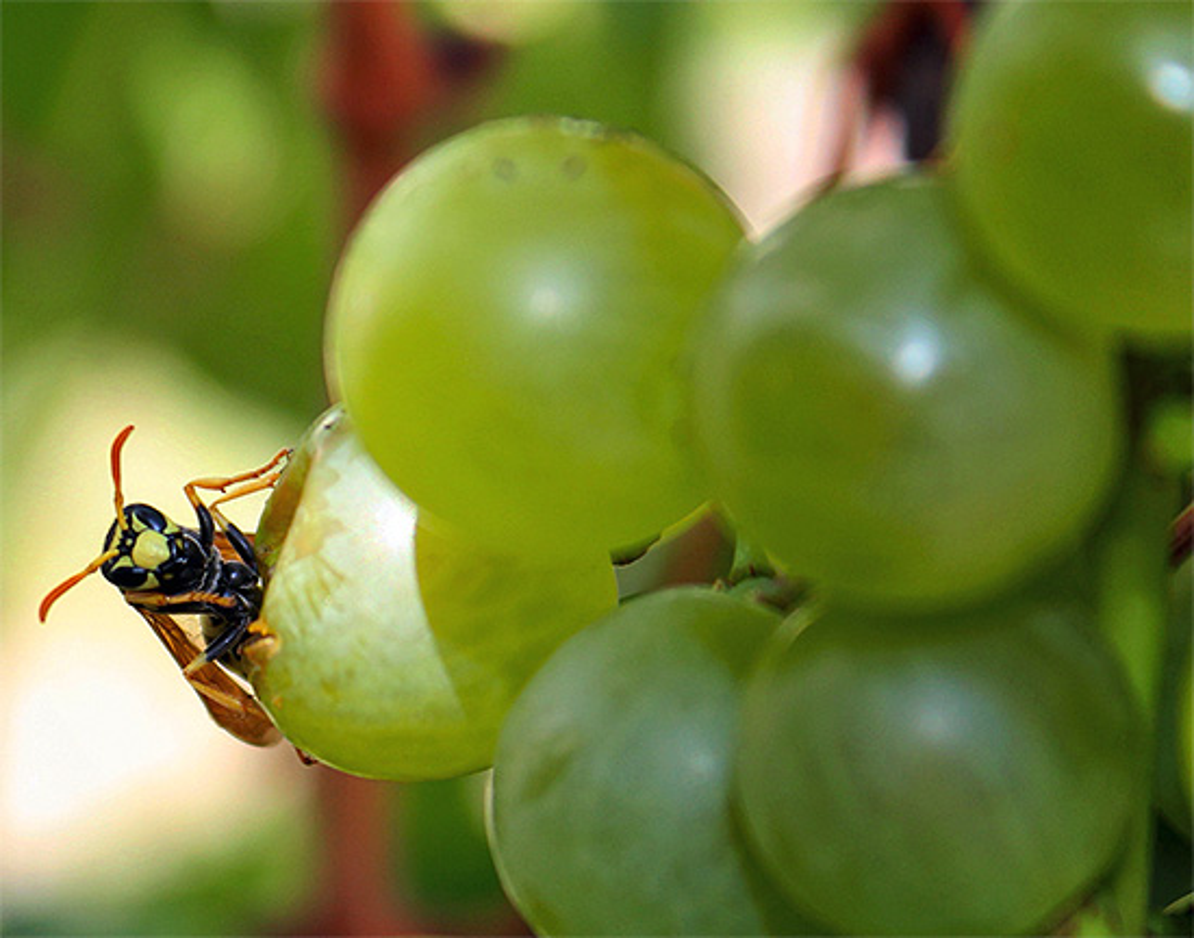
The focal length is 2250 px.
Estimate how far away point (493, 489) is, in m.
0.098
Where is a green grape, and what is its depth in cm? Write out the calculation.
Position in the image: (897, 404)
Edges: (737, 270), (1062, 543)
Apparent size = sqrt((1062 - 737)^2 + (543 - 270)^2) = 424 px
Actual size ≈ 1.7 cm
Depth = focal length * actual size / apparent size = 2250 * 1.7 / 424 = 9.0 cm
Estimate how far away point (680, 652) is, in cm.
9.8
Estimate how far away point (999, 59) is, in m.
0.086
